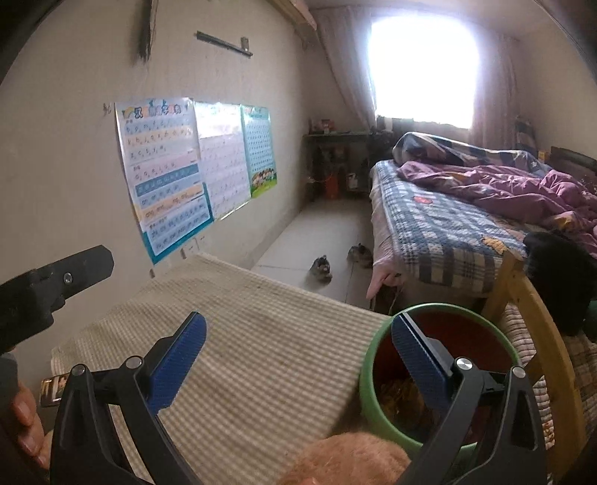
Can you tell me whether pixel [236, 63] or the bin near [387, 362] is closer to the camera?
the bin near [387, 362]
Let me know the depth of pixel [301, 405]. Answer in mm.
approximately 239 millimeters
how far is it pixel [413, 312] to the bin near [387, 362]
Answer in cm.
approximately 9.5 centimeters
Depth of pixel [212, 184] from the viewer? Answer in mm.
approximately 1001 millimeters
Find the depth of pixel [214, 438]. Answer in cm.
approximately 19.5 centimeters
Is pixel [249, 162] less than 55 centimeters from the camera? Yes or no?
no
